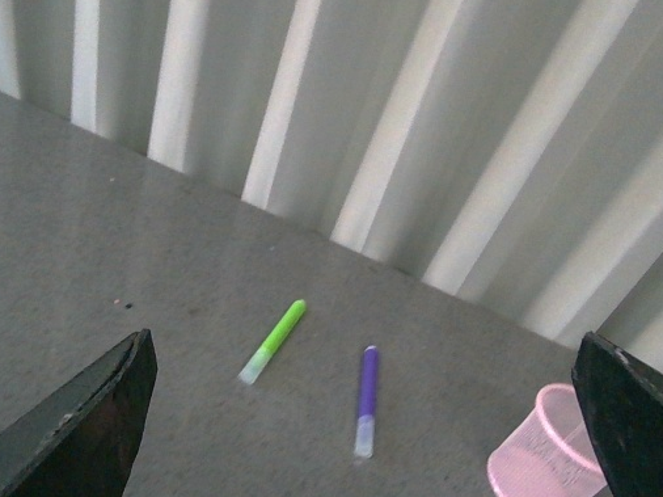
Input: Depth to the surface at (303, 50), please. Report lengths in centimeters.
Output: ~60.6 cm
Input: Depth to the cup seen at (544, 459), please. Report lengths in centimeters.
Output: ~43.6 cm
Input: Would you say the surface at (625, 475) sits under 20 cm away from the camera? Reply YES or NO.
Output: YES
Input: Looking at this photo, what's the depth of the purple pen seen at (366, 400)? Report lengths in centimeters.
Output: ~51.0 cm
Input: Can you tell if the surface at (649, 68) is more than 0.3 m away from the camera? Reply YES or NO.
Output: YES
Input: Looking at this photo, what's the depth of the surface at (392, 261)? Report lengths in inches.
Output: ~29.9 in
